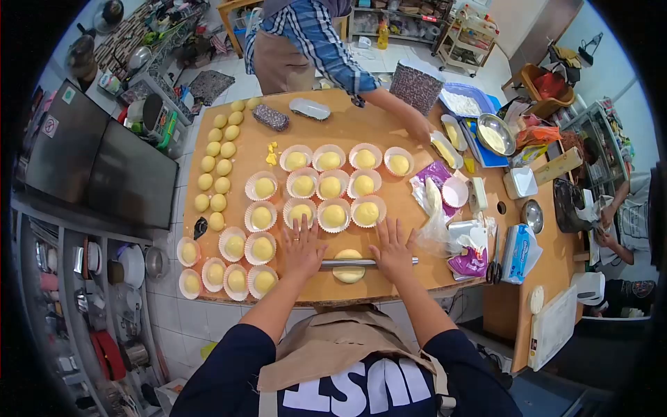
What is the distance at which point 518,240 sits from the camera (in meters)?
0.506

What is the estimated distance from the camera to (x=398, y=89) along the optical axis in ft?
1.886

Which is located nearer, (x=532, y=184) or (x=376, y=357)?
(x=376, y=357)

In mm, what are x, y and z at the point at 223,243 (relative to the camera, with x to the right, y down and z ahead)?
(-328, 77, 546)

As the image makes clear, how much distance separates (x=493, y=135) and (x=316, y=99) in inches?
25.82

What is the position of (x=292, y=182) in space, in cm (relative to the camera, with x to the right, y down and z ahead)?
(-13.0, -9.5, 58.7)

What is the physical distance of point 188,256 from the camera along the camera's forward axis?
1.769ft

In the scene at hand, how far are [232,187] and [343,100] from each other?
47.5 centimetres

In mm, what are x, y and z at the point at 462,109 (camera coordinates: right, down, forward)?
(488, -419, 659)

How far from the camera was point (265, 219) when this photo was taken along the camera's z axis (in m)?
0.574

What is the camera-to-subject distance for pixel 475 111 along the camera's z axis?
631mm

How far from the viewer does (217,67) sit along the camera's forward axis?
171.7 centimetres

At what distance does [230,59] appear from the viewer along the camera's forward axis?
5.385 feet

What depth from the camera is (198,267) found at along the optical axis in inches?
20.79

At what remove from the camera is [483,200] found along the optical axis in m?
0.549

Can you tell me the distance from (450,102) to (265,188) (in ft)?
2.452

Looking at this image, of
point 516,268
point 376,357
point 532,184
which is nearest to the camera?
point 376,357

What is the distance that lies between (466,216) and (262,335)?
2.111 ft

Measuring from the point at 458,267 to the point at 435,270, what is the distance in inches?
2.88

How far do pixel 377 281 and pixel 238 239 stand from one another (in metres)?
0.401

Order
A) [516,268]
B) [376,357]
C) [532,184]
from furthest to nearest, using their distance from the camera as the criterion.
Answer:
[532,184] > [516,268] > [376,357]
